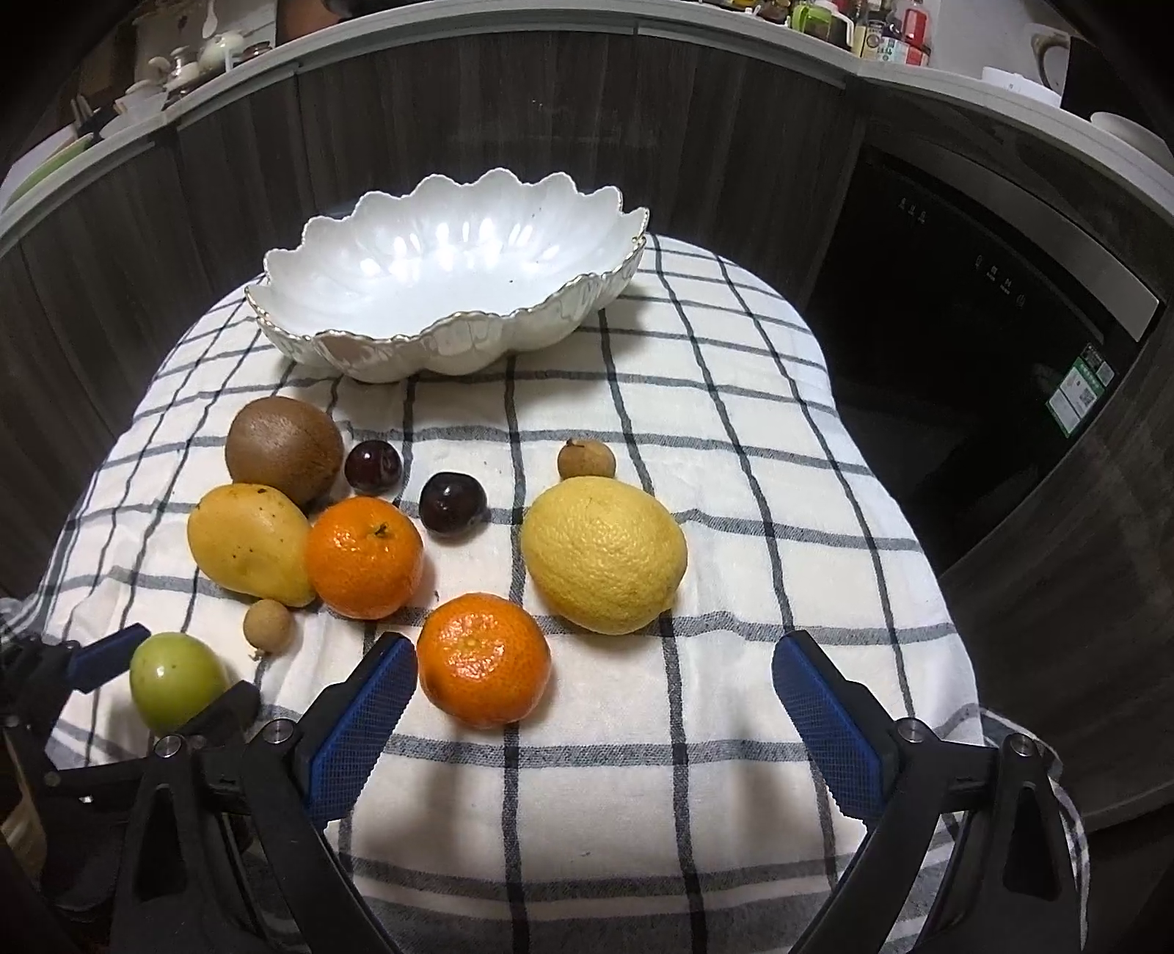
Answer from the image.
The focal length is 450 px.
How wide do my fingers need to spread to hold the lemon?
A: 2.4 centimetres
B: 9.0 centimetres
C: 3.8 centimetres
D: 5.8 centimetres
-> D: 5.8 centimetres
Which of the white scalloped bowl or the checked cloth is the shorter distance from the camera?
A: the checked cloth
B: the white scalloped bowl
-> A: the checked cloth
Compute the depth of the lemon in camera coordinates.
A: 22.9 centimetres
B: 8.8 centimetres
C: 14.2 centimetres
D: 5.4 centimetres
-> C: 14.2 centimetres
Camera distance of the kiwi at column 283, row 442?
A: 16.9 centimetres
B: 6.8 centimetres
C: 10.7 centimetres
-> A: 16.9 centimetres
